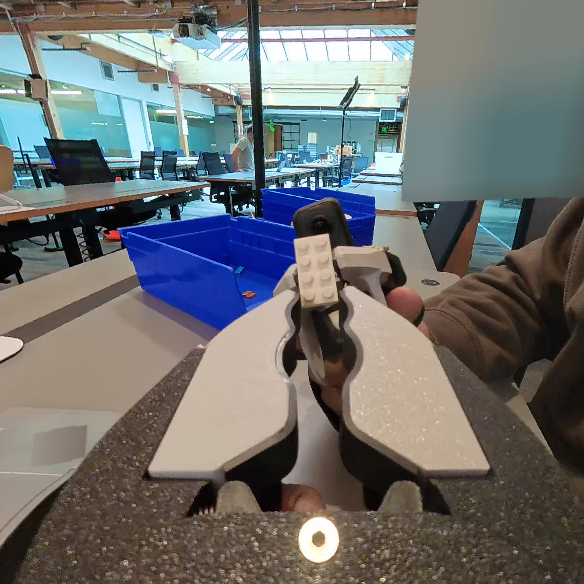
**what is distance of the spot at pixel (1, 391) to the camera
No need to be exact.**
34 centimetres

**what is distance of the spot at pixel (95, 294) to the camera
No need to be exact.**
57 centimetres

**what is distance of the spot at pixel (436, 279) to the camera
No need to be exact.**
63 centimetres

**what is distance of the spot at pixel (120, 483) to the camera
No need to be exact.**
6 centimetres

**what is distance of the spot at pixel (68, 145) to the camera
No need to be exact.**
296 centimetres

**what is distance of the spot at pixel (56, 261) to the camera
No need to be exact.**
352 centimetres

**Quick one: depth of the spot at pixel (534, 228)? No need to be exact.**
79 centimetres

